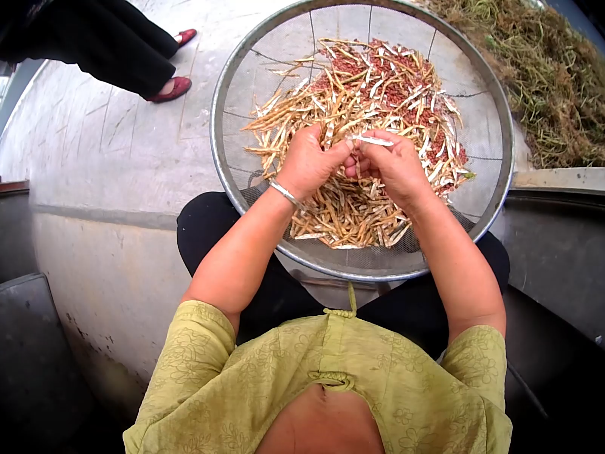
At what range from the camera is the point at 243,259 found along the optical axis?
0.915 ft

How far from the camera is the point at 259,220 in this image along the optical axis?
26.9 cm

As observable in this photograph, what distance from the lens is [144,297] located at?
3.204 ft

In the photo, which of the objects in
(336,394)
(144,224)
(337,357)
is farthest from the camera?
(144,224)

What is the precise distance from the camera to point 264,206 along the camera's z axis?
267 millimetres

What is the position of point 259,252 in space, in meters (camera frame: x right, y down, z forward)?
(-0.053, 0.032, 0.288)

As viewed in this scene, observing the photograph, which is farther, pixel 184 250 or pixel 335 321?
pixel 184 250

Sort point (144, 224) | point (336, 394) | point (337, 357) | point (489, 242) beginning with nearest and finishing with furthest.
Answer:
point (336, 394) < point (337, 357) < point (489, 242) < point (144, 224)

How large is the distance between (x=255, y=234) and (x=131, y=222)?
3.111ft

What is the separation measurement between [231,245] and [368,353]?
204 mm

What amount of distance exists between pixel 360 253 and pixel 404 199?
14.8cm

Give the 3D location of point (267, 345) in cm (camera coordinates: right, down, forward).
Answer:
(-3.5, 11.8, 21.1)

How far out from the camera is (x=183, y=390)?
0.157m

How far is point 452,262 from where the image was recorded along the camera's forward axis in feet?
0.799

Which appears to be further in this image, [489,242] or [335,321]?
[489,242]

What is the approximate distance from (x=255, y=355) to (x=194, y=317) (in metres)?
0.105

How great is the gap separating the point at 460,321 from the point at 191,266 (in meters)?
0.400

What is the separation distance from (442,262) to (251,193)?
0.297 m

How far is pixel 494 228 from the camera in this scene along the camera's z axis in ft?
2.207

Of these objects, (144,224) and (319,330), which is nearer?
(319,330)

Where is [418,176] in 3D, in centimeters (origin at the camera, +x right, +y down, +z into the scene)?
(13.1, -5.9, 24.0)

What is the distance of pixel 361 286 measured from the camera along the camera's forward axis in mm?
744

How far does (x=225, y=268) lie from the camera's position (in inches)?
10.95
